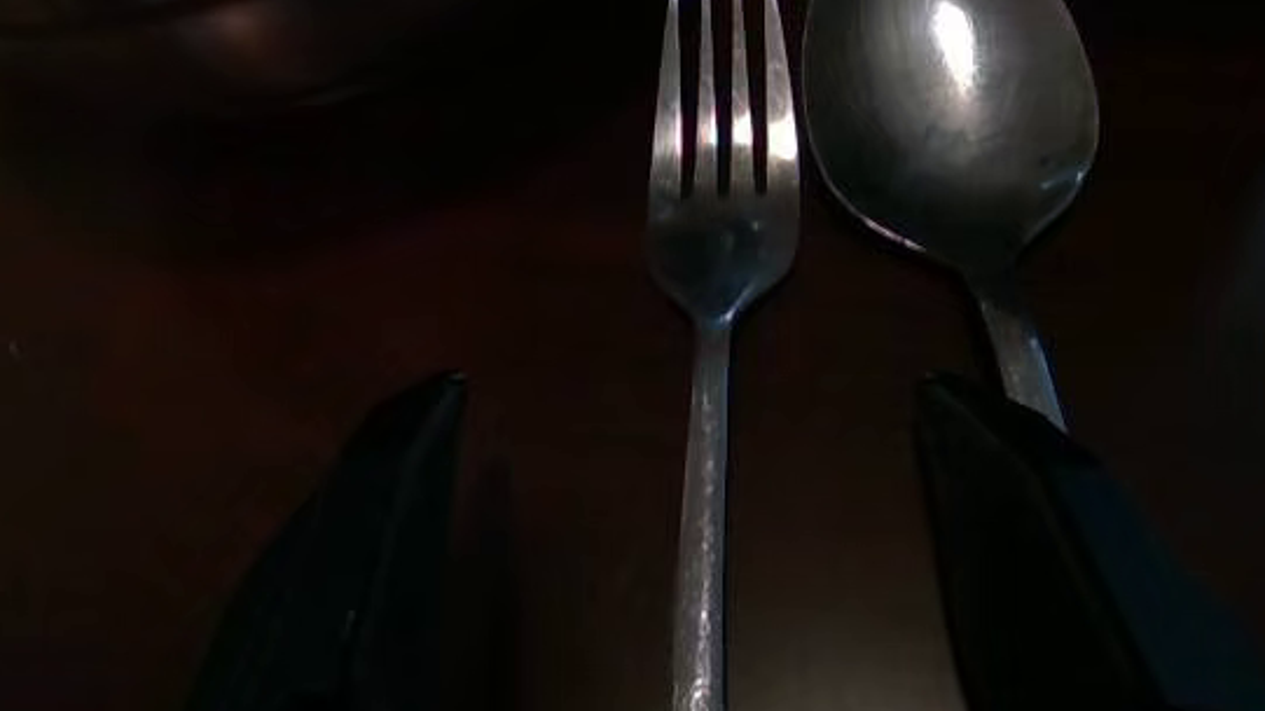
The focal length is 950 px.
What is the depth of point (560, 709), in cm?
11.2
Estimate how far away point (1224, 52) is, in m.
0.140
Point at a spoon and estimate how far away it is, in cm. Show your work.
Position in the image: (948, 73)
Endpoints: (808, 125), (1091, 159)
Apparent span = √((1091 - 808)² + (159 - 125)²) = 285 px
Real span ≈ 3.8 cm
Depth = focal length · real span / apparent span = 950 · 3.8 / 285 = 12.7 cm
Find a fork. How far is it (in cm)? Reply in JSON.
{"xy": [714, 235], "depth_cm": 12.2}
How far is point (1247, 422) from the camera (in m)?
0.102
